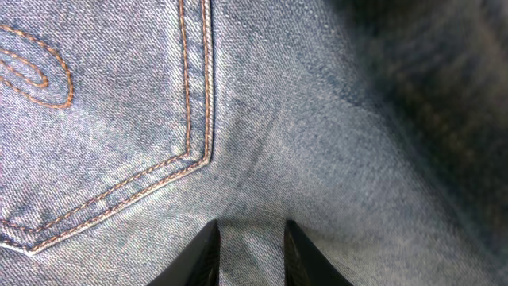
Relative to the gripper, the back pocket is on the left.
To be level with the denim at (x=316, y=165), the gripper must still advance 0.5 inches.
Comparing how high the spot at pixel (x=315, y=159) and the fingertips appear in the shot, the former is higher.
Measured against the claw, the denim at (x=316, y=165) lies right.
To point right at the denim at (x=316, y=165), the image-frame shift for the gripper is up.
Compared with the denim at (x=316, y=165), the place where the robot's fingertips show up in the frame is lower.
